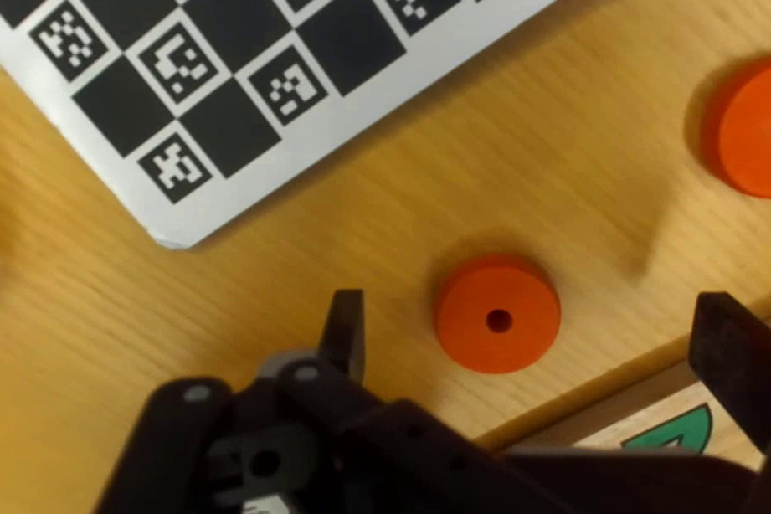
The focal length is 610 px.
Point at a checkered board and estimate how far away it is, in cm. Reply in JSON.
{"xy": [213, 45], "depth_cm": 15.3}
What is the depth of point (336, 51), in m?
0.151
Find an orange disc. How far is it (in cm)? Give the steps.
Location: (499, 305)
Edges: (435, 313), (559, 313)
Size in pixels = 559 - 435 = 124 px
Actual size ≈ 3.6 cm
Depth = focal length × actual size / size in pixels = 610 × 3.6 / 124 = 17.7 cm
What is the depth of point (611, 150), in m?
0.170
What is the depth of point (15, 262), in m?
0.186
